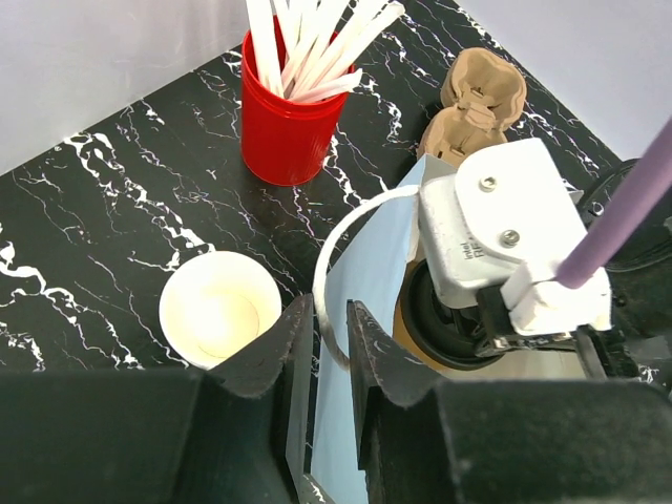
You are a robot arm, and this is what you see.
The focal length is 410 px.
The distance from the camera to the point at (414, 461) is 55 millimeters.
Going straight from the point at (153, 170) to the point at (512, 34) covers 611 millimeters.
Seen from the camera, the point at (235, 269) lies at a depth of 316 millimeters.
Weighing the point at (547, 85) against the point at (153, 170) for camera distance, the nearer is the point at (153, 170).
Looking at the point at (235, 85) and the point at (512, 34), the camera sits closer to the point at (235, 85).
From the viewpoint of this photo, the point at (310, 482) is 408 millimeters away.
